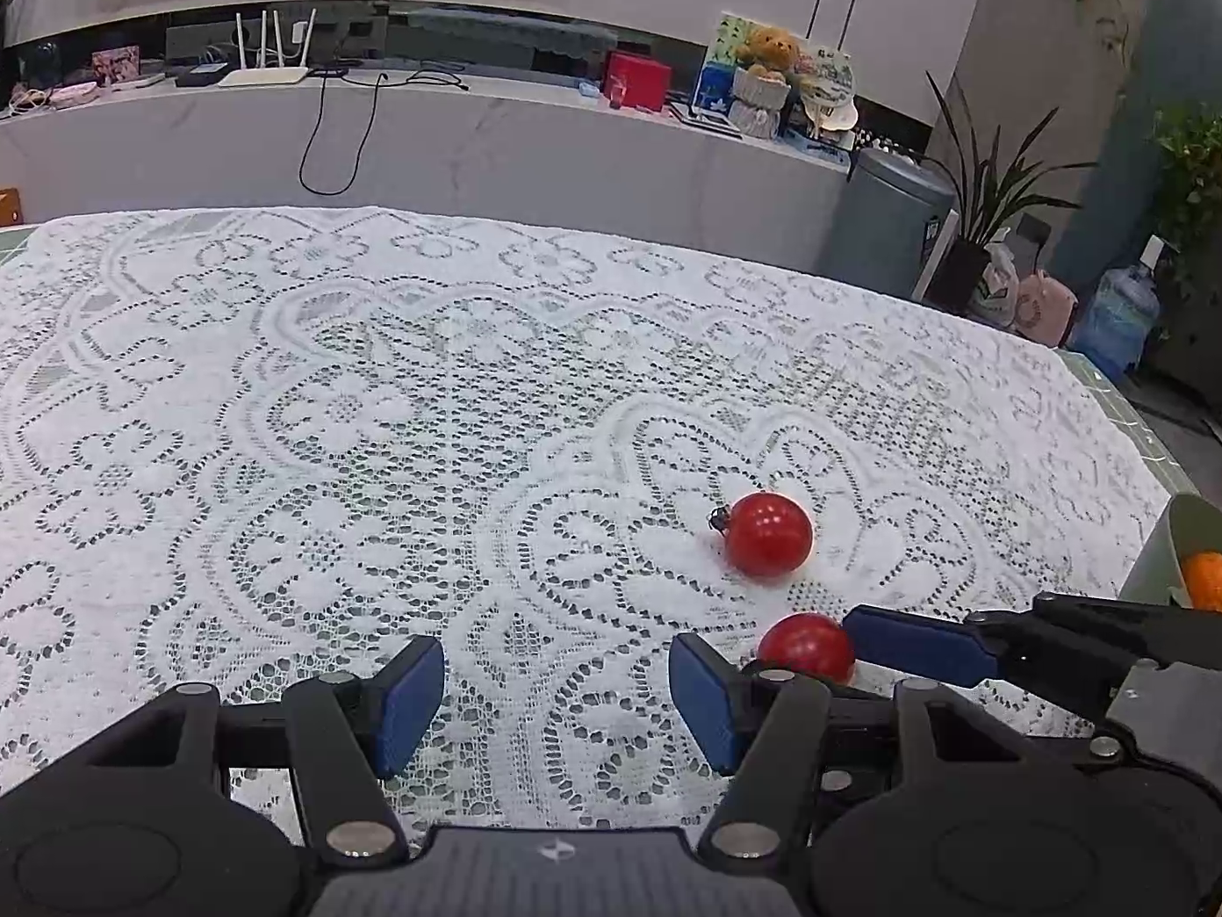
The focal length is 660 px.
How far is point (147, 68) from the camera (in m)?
1.21
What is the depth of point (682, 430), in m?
0.29
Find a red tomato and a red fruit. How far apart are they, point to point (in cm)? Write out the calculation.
Red tomato: pixel (808, 641), depth ≈ 18.4 cm
Red fruit: pixel (764, 530), depth ≈ 22.0 cm
Gap across the image ≈ 3.2 cm
Depth gap = 22.0 - 18.4 = 3.6 cm
Distance = √(gap across the image² + depth gap²) = √(3.2² + 3.6²) = 4.8 cm
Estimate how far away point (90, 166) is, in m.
1.14
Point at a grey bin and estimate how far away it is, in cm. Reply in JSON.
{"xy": [891, 213], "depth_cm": 122.3}
